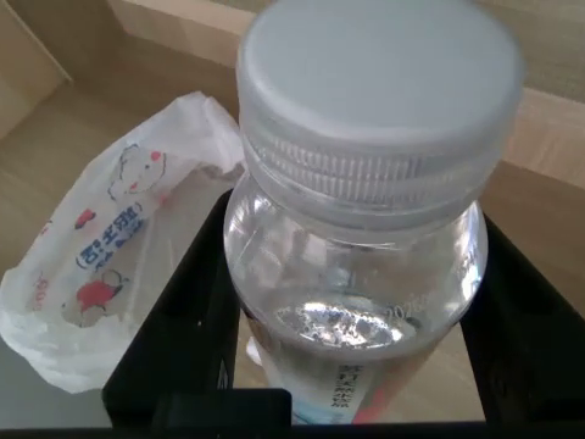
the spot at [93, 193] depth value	469 mm
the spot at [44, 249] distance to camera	419 mm
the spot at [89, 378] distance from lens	341 mm
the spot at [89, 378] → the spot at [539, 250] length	474 mm
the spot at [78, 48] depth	664 mm
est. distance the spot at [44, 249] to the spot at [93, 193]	83 mm
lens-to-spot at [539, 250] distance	441 mm
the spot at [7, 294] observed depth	369 mm
